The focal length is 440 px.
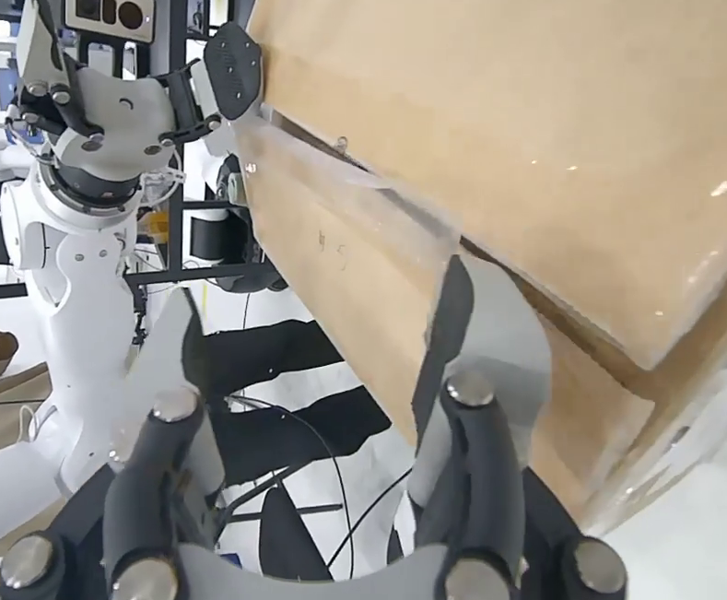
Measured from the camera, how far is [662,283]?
0.105 metres

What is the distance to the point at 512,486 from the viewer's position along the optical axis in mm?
72

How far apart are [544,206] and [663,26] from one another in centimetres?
5.1

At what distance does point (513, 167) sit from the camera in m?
0.135

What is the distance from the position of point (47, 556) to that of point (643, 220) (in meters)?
0.132

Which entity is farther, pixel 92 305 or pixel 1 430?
pixel 1 430

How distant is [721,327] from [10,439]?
101.7 cm

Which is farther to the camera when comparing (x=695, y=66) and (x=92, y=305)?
(x=92, y=305)

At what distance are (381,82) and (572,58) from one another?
0.084 m

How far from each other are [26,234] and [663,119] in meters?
0.406

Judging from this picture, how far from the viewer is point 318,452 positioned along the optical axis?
3.391 feet

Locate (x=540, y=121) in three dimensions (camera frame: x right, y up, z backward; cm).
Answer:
(5.1, 5.1, -12.8)

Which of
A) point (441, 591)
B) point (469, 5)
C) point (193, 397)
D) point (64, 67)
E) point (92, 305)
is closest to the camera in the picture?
point (441, 591)

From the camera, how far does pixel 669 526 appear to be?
0.293 meters

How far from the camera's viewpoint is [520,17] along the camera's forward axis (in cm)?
13.4

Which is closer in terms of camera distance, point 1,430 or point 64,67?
point 64,67

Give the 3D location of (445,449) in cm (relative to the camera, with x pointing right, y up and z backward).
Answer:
(1.4, -2.6, -8.1)

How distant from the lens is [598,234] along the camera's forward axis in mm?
114

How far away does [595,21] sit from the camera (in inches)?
4.50

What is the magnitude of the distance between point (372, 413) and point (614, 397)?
0.995m

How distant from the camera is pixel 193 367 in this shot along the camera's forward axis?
0.325 ft

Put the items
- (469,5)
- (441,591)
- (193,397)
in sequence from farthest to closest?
(469,5) → (193,397) → (441,591)

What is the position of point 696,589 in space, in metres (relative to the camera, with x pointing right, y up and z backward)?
(0.200, -0.175, -0.282)
